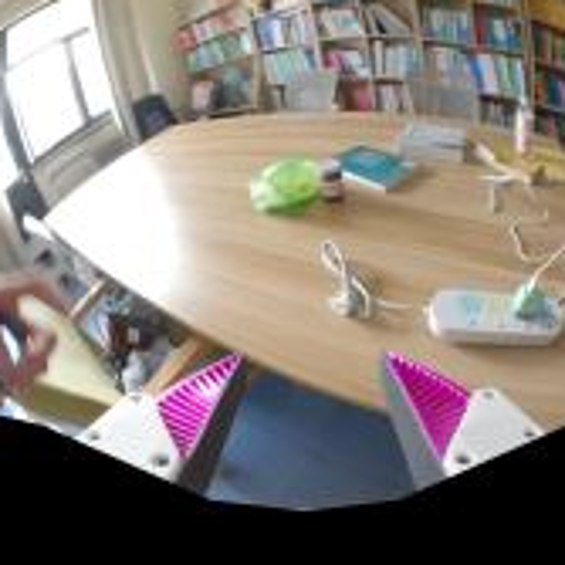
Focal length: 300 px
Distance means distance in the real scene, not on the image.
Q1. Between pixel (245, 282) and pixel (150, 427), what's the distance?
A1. 47.6 centimetres

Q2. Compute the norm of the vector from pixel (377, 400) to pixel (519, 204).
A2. 57.7 centimetres

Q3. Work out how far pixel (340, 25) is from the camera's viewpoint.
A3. 153.4 centimetres

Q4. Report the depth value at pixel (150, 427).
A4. 8.5 centimetres

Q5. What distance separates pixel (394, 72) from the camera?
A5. 160.9 centimetres

